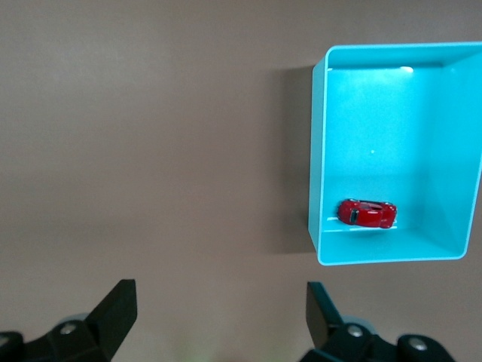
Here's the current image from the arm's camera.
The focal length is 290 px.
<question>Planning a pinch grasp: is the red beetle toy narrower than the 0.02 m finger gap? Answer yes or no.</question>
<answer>No</answer>
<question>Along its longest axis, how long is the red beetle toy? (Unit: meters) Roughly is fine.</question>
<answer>I'd put the red beetle toy at 0.09 m.</answer>
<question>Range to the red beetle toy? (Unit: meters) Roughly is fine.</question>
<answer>Approximately 0.49 m.</answer>
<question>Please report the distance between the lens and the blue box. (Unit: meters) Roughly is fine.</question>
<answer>The blue box sits about 0.50 m away.</answer>
